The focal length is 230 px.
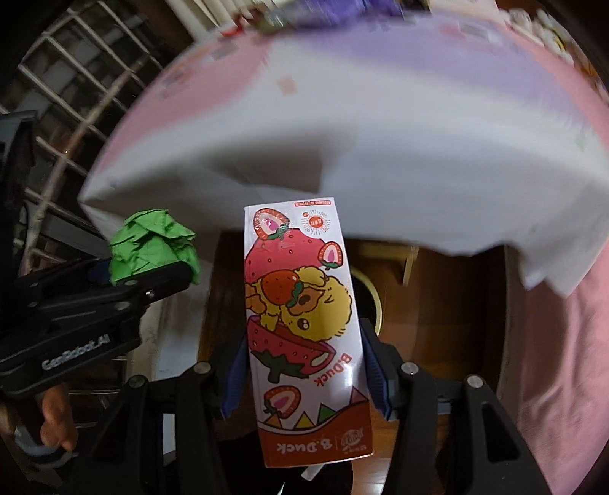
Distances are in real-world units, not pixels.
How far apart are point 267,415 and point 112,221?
37.8 centimetres

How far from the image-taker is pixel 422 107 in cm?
9.6

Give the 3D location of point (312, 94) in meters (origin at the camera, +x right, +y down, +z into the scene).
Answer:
(0.004, -0.107, 0.121)

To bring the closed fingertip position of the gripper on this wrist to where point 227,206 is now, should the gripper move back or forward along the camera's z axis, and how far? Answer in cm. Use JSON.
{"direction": "forward", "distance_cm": 6.7}

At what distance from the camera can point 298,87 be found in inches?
5.04

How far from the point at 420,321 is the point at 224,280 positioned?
71.2 cm

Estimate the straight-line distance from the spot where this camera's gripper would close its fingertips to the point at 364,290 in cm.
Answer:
41.1

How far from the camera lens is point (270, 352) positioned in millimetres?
96

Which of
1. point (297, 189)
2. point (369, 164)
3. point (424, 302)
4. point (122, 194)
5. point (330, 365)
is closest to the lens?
point (330, 365)

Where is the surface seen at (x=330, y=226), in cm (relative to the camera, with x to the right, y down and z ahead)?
(1.3, -1.9, 12.4)

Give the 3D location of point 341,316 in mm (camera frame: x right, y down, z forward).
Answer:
(16, 25, 102)

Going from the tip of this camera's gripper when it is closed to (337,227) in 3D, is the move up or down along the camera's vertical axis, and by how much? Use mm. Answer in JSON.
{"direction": "up", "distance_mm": 55}

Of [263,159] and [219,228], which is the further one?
[219,228]

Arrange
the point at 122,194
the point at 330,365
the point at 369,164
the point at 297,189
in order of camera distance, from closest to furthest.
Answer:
the point at 330,365 → the point at 369,164 → the point at 297,189 → the point at 122,194

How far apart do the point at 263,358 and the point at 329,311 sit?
0.119 ft

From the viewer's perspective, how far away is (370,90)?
0.359ft

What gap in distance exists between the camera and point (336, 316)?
0.336ft

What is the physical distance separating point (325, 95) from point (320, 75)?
3.0 cm

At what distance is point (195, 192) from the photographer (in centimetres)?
17.4

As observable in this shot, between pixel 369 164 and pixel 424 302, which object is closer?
pixel 369 164

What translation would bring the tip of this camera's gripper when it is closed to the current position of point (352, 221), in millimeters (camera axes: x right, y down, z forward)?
(38, -70, 60)

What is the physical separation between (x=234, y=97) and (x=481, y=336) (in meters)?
0.83

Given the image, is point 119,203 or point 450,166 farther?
point 119,203

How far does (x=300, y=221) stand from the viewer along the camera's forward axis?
12.5cm

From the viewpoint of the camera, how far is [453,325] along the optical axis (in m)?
0.60

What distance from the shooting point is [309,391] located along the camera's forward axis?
0.286 feet

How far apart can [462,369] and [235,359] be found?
76.5 centimetres
